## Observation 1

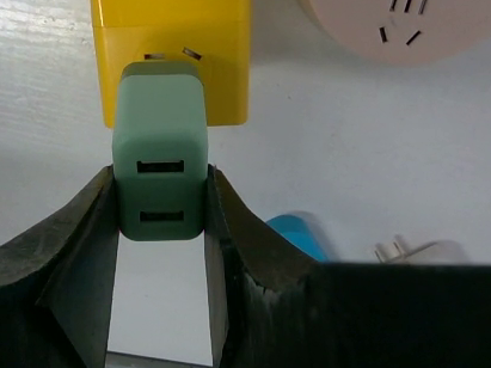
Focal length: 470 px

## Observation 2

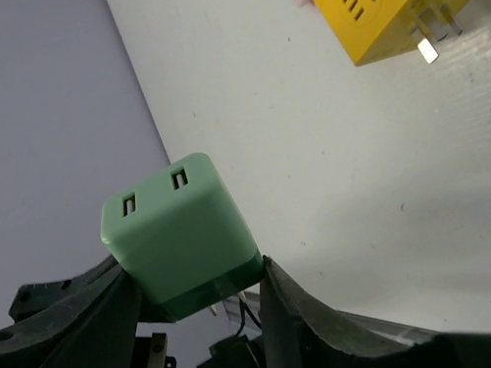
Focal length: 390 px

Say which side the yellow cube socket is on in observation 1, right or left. left
